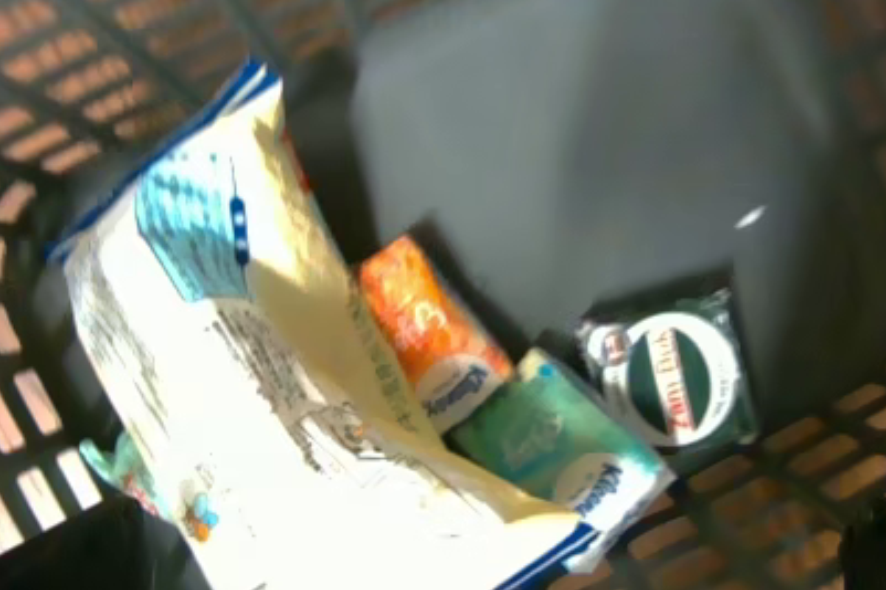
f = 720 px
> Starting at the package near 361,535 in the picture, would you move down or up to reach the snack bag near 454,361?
Up.
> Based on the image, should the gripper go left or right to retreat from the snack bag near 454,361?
Right.
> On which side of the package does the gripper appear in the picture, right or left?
Right.
